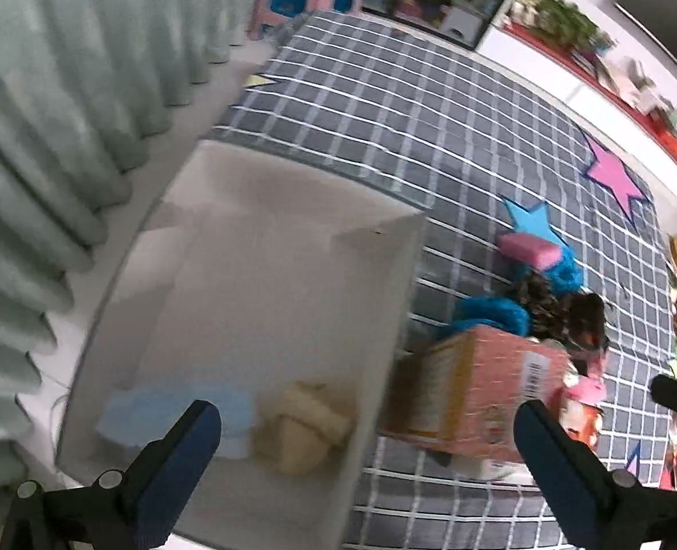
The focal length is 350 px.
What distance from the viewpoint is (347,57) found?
0.468 m

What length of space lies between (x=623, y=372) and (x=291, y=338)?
1.508 feet

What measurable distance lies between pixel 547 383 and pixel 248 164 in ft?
0.932

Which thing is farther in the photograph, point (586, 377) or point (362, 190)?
point (586, 377)

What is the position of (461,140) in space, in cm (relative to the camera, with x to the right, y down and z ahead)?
(16.8, -19.2, 44.4)

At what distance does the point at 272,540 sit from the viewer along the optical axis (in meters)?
0.192

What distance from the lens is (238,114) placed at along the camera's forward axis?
0.395 m

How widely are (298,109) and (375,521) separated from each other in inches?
18.31

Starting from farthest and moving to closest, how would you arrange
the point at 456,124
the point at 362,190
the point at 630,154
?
the point at 630,154, the point at 456,124, the point at 362,190

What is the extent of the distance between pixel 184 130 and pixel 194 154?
3.131 ft

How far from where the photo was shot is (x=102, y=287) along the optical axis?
2.684 ft

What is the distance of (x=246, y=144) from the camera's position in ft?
0.887

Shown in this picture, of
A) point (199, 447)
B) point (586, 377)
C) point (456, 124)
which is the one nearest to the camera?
point (199, 447)

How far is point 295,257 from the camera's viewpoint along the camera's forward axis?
1.112 ft

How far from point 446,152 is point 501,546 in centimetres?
48.3

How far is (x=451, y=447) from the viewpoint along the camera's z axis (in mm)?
165

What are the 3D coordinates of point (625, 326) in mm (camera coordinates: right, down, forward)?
(432, 68, 395)

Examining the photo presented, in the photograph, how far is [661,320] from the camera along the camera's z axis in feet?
1.360

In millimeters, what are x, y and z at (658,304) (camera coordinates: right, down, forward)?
(562, 38, 425)

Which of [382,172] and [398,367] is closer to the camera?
[398,367]

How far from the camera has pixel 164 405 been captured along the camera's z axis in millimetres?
232

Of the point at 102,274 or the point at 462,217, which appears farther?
the point at 102,274

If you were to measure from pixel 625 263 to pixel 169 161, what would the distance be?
3.931 feet
